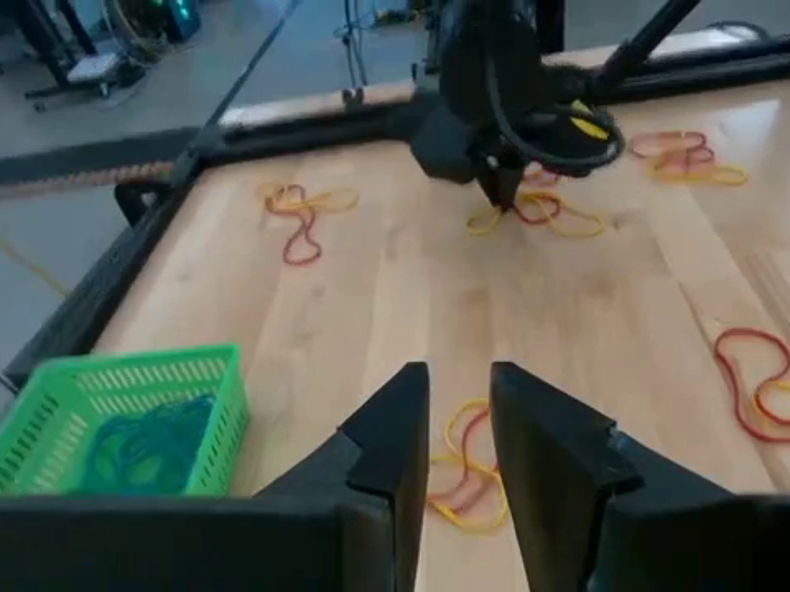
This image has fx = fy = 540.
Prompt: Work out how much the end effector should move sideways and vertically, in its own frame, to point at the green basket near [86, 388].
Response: left: 248 mm; down: 135 mm

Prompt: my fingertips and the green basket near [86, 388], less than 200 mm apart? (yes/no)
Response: no

